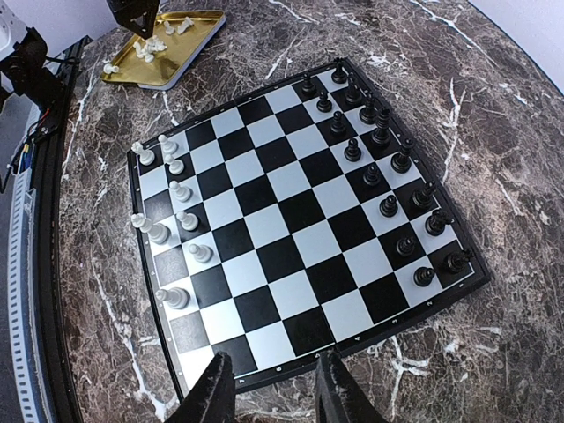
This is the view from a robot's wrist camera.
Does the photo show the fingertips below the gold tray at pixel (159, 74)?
Yes.

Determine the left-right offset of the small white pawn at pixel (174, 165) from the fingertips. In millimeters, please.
101 to the left

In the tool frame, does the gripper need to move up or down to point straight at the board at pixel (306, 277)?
down

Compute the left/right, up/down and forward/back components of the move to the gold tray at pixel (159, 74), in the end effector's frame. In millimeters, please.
169 to the left; 101 up; 376 forward

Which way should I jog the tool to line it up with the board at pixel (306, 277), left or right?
right

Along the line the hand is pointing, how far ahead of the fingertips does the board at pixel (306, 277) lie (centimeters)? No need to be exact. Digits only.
13

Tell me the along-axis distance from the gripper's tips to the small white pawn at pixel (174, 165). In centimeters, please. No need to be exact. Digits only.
22

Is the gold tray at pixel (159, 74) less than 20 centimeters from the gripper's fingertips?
No.

